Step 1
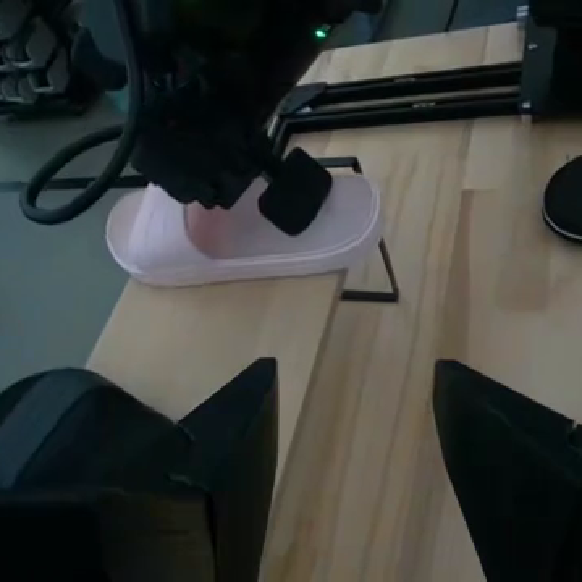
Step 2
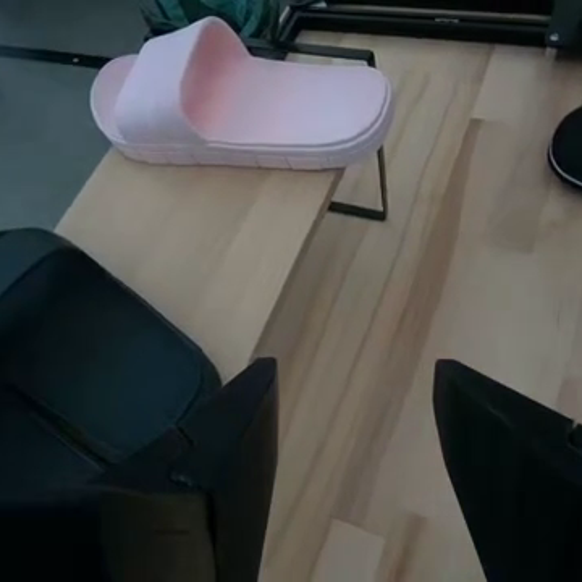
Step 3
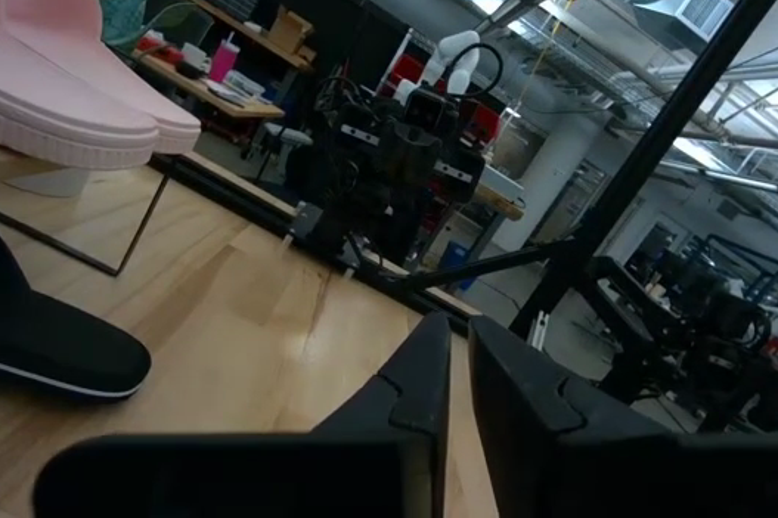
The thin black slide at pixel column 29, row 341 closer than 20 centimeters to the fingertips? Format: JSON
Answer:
{"estimate": false}
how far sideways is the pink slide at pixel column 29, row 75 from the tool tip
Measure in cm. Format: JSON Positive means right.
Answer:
{"right_cm": -21.3}
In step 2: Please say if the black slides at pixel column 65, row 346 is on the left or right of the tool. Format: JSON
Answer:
{"estimate": "left"}
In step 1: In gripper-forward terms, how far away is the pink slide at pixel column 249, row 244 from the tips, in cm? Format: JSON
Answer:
{"estimate_cm": 28.1}
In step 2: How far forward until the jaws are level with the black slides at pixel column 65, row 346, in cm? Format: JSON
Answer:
{"estimate_cm": 17.8}
